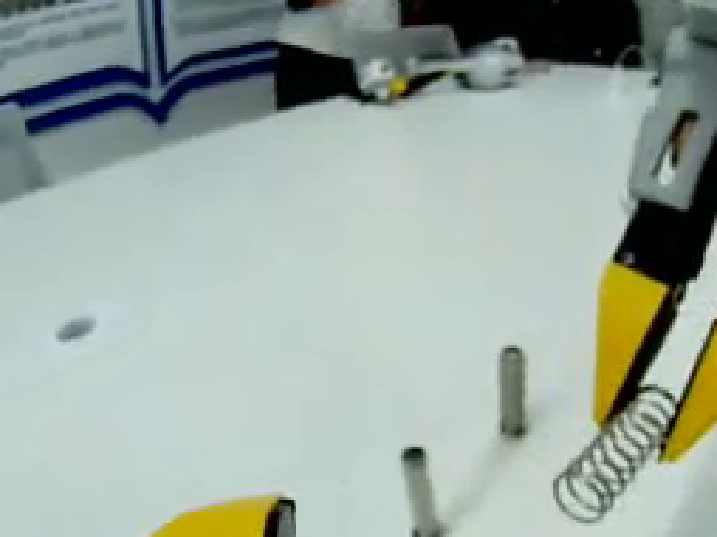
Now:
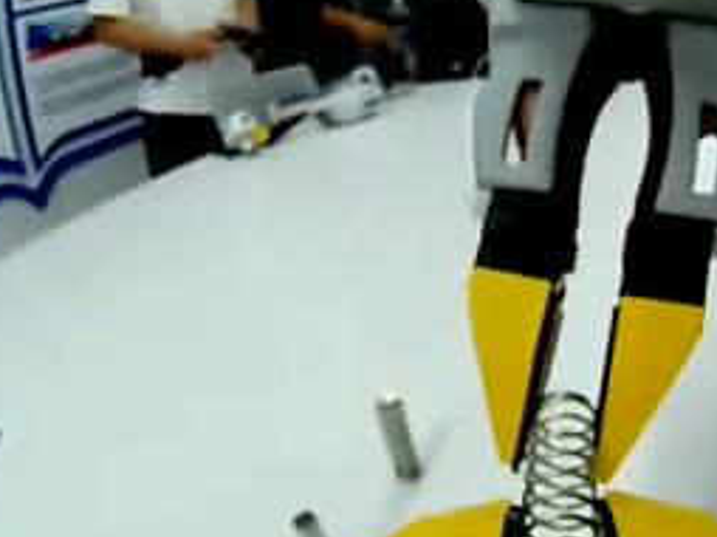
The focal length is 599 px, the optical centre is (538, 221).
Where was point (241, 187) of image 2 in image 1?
[376, 133]
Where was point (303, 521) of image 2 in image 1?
[411, 455]
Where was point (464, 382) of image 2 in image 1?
[582, 352]
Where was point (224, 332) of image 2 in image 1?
[345, 264]
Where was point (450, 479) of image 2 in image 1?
[546, 445]
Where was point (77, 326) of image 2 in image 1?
[192, 235]
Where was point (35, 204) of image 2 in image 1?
[154, 117]
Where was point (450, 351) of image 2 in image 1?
[571, 321]
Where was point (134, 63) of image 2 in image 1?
out of view
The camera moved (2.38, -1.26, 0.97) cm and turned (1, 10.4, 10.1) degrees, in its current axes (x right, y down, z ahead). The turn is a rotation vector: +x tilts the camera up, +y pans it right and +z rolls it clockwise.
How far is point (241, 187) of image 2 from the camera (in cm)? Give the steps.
Same point in image 1: (376, 133)
Lens distortion: too large to triangulate
Depth ≈ 94.0 cm
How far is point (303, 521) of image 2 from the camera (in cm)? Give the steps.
Same point in image 1: (411, 455)
Lens distortion: too large to triangulate
Depth ≈ 21.9 cm
